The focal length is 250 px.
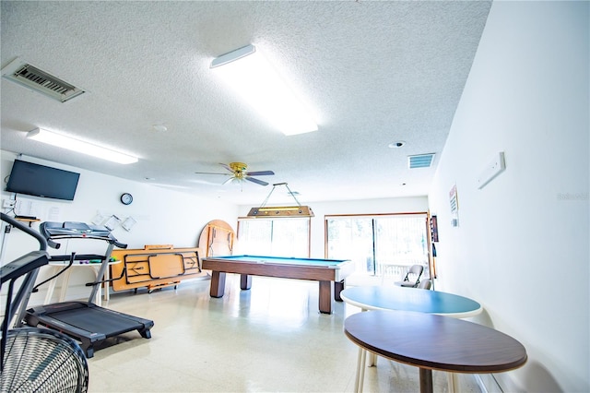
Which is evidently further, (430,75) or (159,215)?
(159,215)

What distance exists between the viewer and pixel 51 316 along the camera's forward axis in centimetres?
300

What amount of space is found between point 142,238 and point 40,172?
230 cm

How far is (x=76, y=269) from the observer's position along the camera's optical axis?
4.63m

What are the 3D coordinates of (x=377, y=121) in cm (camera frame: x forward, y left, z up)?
(273, -91, 83)

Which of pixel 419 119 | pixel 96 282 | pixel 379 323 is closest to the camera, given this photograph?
pixel 379 323

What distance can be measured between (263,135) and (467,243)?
252 cm

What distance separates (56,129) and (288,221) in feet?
20.4

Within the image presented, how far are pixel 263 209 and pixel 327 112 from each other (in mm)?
2969

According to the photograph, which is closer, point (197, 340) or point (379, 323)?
point (379, 323)

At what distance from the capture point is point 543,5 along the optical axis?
0.96 meters

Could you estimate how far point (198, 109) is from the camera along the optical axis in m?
2.54

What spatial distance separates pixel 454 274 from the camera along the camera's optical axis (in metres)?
3.26

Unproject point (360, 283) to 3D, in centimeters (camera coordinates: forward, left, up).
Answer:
(700, -187, -247)

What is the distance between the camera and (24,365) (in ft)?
3.05

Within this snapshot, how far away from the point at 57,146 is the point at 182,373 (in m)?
3.70

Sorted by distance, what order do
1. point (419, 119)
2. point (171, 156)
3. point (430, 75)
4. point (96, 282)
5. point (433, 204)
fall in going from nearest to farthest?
point (430, 75)
point (419, 119)
point (96, 282)
point (171, 156)
point (433, 204)

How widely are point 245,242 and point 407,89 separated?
773cm

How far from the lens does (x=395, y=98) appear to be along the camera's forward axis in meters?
2.30

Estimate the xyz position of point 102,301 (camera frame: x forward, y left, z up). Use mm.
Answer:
(4570, 3552, -1934)

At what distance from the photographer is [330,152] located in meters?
3.69

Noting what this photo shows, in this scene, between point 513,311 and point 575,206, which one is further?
point 513,311

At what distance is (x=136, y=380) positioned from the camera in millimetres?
1998
